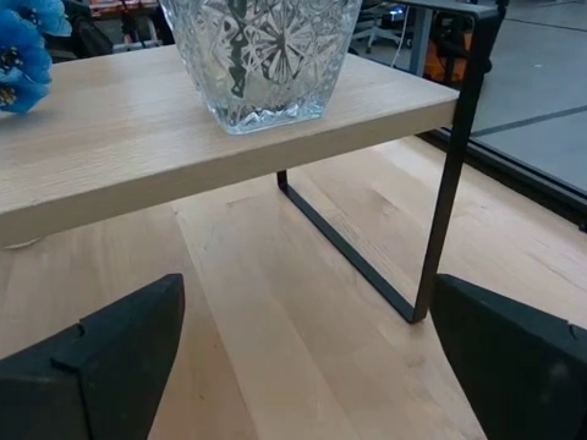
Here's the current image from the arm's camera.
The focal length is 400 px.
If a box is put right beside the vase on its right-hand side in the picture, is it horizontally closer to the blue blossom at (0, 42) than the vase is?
no
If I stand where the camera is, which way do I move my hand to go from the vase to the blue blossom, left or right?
left
